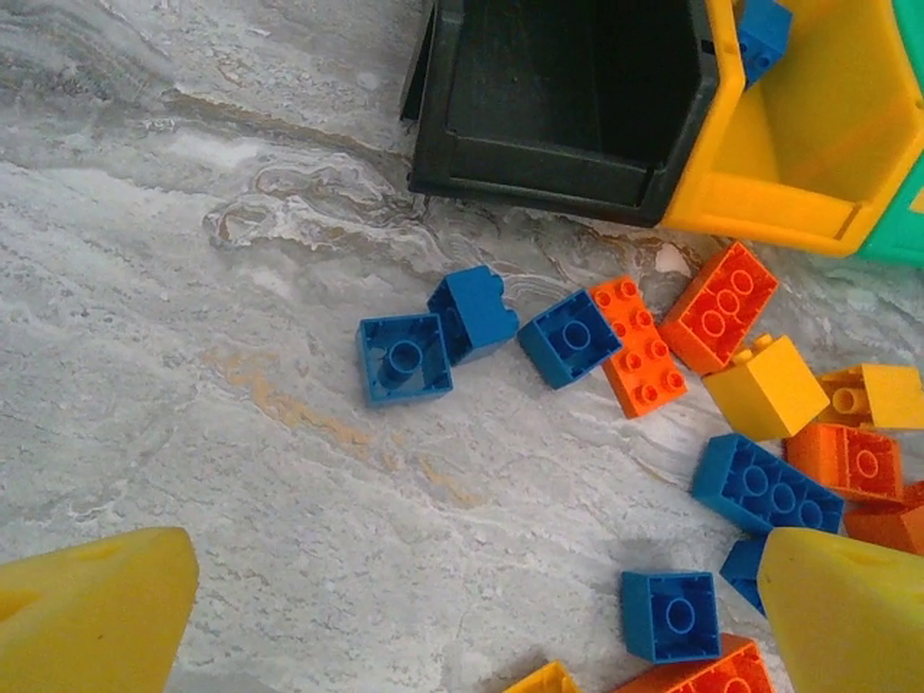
Is the 8 cm opening of the gripper wide enough for the blue brick @ <672, 617>?
yes
As the camera sees it, how much left or right, up or down, and forward or back does the blue brick @ <672, 617> need to travel to get to the black bin @ <556, 101>?
4 cm left, then 24 cm up, then 7 cm forward
